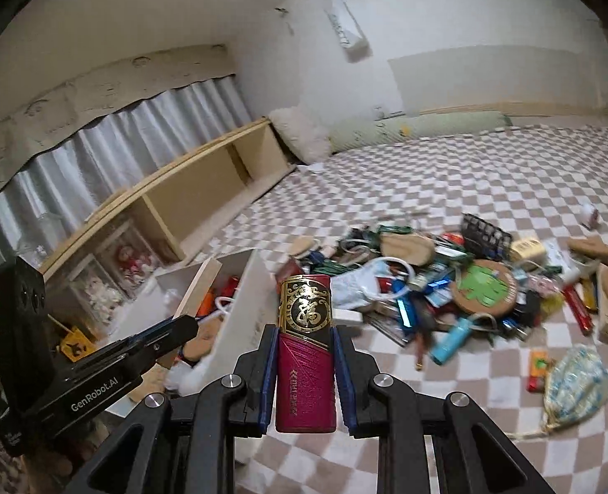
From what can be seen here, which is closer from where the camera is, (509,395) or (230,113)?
(509,395)

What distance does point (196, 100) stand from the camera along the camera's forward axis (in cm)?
110.2

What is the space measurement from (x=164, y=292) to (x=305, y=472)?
452 mm

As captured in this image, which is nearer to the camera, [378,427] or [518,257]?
[378,427]

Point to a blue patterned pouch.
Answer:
(575, 387)

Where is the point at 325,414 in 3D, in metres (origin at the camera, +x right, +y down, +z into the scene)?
(0.009, 0.067, 0.087)

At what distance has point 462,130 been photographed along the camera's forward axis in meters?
0.87

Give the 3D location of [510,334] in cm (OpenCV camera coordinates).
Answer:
(24.9, 9.9, 22.1)

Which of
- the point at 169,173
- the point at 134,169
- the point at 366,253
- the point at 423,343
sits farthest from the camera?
the point at 134,169

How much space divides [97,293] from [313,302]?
771 millimetres

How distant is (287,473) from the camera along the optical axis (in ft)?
0.62

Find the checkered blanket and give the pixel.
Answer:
[490, 189]

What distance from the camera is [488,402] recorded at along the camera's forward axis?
17.2cm

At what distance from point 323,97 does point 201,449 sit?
1.47 m

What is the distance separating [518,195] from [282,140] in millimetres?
1031

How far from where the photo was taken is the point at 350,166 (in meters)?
0.99

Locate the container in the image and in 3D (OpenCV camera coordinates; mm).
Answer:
(247, 310), at (-76, 84, 332)

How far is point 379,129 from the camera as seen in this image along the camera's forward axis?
3.627 ft

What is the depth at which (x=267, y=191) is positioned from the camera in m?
1.08

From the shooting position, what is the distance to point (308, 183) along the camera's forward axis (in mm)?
979
